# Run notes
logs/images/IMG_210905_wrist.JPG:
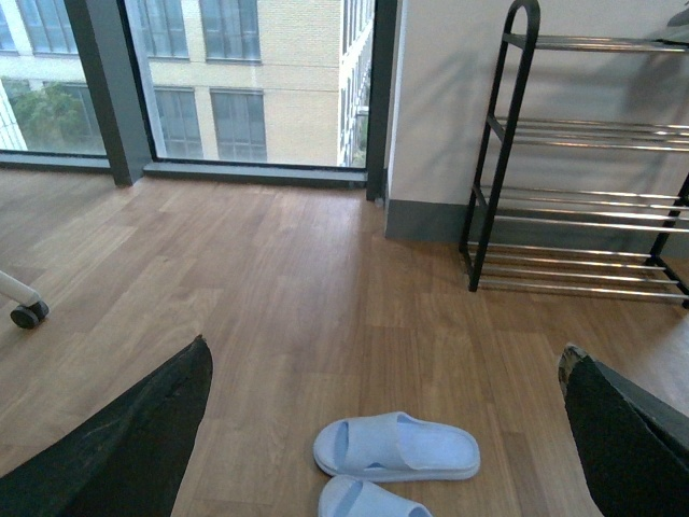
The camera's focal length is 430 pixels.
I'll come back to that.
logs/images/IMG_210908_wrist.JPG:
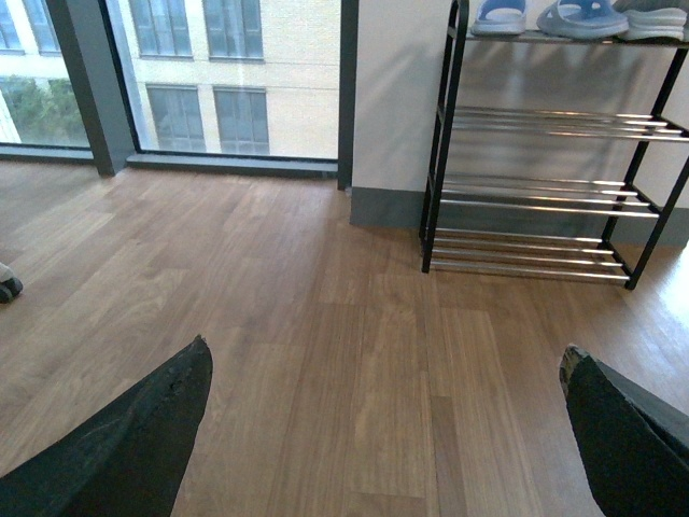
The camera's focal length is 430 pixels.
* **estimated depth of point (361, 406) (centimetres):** 71.3
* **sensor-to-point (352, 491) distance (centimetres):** 59.4
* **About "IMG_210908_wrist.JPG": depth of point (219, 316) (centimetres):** 90.8
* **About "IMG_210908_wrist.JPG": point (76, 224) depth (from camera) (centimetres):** 126.6
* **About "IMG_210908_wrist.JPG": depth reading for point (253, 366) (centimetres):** 78.6
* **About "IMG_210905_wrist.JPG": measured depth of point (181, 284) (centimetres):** 100.1
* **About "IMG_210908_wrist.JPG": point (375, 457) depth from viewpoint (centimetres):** 63.7
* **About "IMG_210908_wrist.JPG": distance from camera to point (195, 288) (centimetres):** 99.7
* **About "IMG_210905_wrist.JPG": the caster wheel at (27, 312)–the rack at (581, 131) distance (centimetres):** 129.0
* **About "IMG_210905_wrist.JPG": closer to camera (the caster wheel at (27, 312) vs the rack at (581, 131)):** caster wheel
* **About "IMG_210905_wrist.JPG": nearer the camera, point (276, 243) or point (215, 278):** point (215, 278)
